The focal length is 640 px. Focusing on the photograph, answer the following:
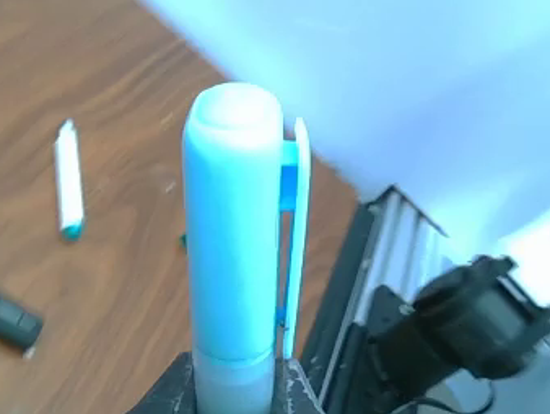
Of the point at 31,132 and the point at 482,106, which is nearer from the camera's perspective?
the point at 31,132

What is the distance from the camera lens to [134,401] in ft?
1.251

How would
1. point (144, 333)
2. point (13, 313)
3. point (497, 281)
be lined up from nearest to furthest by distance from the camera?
point (13, 313), point (144, 333), point (497, 281)

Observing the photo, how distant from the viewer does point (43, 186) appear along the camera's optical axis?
44.7 centimetres

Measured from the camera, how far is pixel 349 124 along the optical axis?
0.777 meters

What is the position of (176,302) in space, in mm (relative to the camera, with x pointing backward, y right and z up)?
(-457, -71, -69)

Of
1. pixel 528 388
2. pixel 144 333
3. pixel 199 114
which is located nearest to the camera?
pixel 199 114

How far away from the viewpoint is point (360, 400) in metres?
0.503

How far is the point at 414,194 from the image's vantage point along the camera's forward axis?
0.796m

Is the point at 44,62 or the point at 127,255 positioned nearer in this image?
the point at 127,255

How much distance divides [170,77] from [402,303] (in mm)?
324

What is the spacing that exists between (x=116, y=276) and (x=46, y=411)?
11.5 centimetres

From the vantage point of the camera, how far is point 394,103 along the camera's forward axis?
29.54 inches

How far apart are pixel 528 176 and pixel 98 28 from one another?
498mm

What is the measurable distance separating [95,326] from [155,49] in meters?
0.350

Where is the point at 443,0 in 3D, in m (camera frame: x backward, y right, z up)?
(-0.684, 0.176, 0.214)

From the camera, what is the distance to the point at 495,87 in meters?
0.709

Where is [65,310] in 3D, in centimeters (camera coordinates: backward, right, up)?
(-39.2, -13.1, -6.5)

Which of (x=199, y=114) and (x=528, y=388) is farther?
(x=528, y=388)

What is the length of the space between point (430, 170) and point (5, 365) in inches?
22.20

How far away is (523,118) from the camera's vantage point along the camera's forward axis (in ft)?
2.346

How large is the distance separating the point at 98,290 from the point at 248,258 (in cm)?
34.5

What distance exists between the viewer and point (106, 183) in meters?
0.490
